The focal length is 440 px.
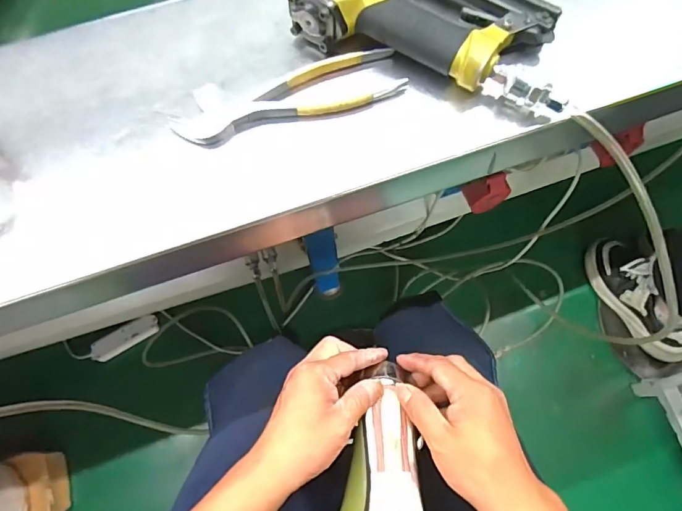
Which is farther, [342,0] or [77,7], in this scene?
[77,7]

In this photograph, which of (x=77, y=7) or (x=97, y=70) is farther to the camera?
(x=77, y=7)

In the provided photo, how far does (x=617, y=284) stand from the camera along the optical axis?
994mm

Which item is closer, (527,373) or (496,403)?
(496,403)

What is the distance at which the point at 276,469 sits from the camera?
1.084ft

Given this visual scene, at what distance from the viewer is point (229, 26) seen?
1.312ft

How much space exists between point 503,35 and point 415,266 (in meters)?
0.75

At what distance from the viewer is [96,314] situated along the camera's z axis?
926mm

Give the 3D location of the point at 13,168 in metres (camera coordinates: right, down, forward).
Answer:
(-0.275, -0.073, 0.368)

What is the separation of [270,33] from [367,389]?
1.096 ft

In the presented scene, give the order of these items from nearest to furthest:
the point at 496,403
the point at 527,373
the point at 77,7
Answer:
the point at 496,403 → the point at 77,7 → the point at 527,373

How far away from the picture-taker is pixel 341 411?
1.197ft

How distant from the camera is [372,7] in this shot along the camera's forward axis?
0.36m

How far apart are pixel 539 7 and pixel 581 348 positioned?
85.8 centimetres

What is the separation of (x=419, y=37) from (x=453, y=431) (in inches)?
12.53

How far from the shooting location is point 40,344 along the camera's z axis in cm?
92.3

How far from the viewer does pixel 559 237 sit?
1.07m

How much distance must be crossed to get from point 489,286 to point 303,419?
0.73m

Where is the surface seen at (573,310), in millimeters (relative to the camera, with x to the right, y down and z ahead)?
(548, 129, 1031)

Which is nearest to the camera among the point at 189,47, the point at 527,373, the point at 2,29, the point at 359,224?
the point at 189,47

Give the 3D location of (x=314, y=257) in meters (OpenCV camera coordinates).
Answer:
(-0.051, 0.004, 0.827)

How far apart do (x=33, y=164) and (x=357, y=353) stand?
0.32m

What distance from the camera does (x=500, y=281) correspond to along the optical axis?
0.99 meters
